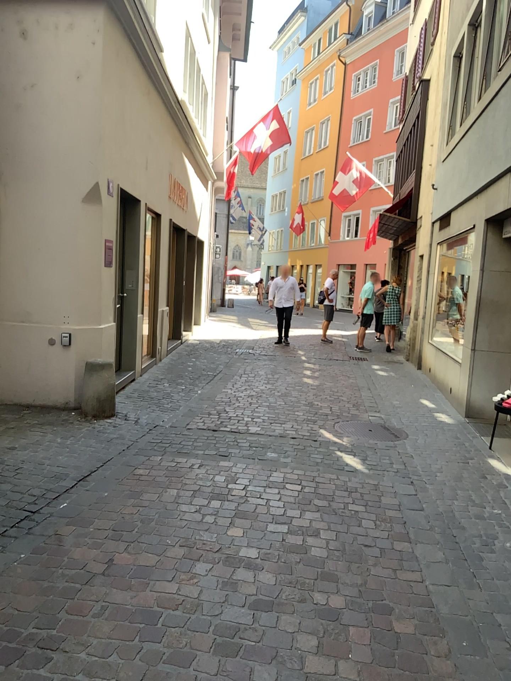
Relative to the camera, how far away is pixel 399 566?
2.94 metres

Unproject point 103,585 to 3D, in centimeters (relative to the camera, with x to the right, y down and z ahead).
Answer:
(-68, 110, 255)

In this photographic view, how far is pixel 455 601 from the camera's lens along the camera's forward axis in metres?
2.66

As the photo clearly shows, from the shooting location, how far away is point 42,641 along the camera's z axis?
2.15 meters

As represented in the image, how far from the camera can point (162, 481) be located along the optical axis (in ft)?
12.8

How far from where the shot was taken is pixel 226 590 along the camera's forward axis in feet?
8.44

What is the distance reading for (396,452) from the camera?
4.90 m

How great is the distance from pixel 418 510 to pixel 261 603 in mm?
1590

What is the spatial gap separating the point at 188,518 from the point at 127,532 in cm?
38

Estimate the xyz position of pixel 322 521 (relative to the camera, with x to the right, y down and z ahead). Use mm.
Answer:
(393, 1099, 3428)

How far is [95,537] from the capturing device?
9.89ft

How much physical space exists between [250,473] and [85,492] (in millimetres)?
1180

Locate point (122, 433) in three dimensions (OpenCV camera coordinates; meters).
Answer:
(-1.17, 0.83, 4.97)

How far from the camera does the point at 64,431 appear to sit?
16.0 feet

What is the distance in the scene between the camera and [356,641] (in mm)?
2291
